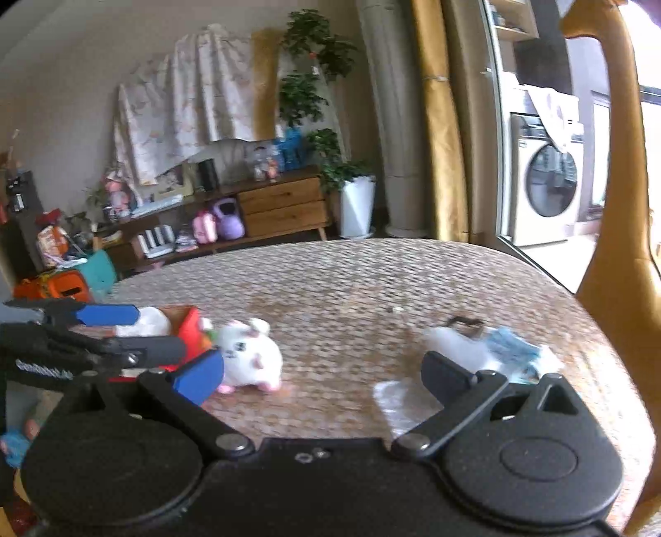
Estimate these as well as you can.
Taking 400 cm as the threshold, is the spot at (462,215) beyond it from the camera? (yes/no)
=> No.
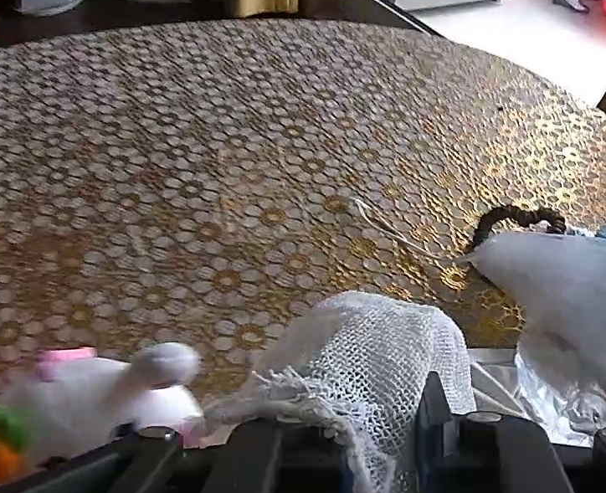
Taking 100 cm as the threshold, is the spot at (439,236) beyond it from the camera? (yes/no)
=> No.
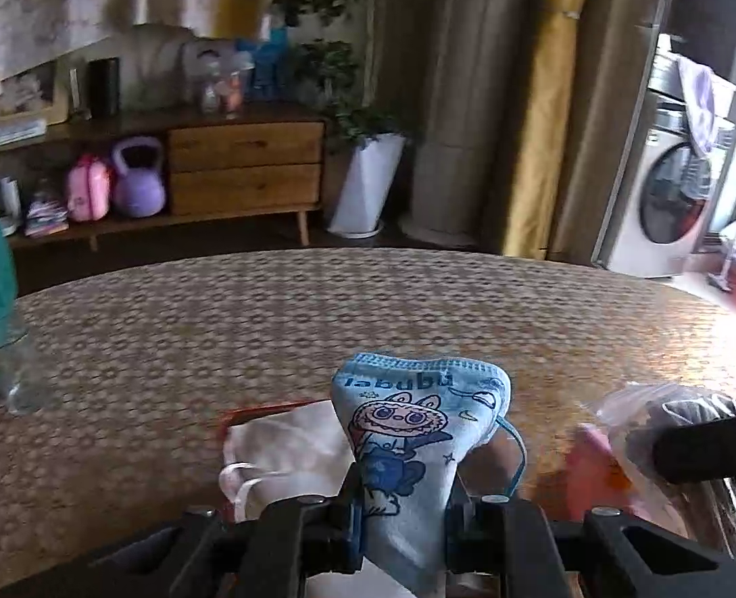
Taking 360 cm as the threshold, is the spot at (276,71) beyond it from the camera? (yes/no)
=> No.
